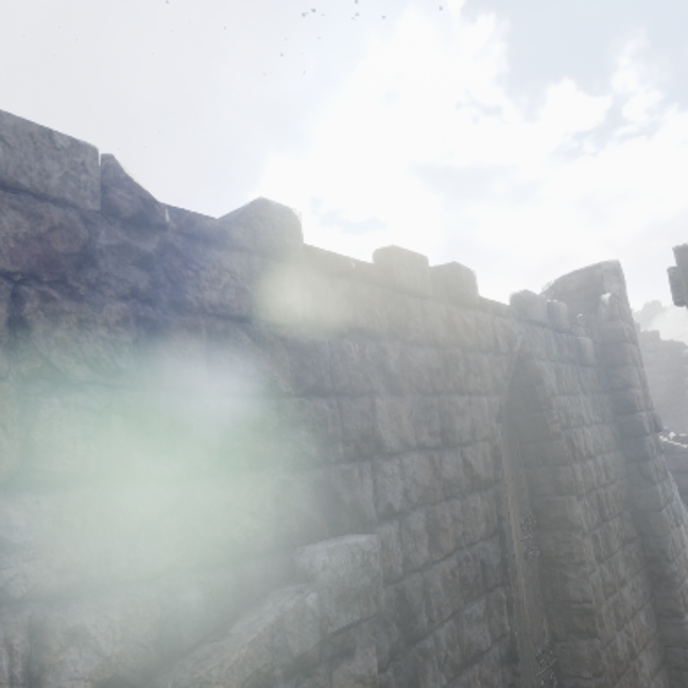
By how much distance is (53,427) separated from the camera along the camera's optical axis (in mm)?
2133

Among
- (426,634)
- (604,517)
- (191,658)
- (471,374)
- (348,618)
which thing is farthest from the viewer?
(604,517)

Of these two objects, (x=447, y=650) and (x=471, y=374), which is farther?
(x=471, y=374)

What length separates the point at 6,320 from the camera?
2050mm

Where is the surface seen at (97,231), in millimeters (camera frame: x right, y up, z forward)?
(-1143, 519, 2469)

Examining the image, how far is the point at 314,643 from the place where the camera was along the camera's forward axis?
8.91 feet

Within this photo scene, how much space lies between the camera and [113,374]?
240 centimetres

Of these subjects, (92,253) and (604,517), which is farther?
(604,517)

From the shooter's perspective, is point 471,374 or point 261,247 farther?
point 471,374

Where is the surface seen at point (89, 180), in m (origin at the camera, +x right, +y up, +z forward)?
(-1.19, 0.76, 2.46)

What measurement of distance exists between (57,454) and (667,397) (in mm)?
24625

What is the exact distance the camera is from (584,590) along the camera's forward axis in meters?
6.87

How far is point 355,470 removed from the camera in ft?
12.0

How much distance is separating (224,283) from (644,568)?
840cm

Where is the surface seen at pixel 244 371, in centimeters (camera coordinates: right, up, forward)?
(-55, -15, 302)

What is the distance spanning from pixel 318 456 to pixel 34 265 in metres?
1.89

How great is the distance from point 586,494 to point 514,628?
2855mm

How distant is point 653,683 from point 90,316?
29.3ft

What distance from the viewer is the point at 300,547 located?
2929 millimetres

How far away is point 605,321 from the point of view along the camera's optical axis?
966 cm

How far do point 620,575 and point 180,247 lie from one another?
7616 mm

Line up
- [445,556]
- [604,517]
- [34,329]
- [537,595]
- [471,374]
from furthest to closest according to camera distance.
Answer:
[604,517]
[537,595]
[471,374]
[445,556]
[34,329]

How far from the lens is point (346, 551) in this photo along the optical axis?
2.94m
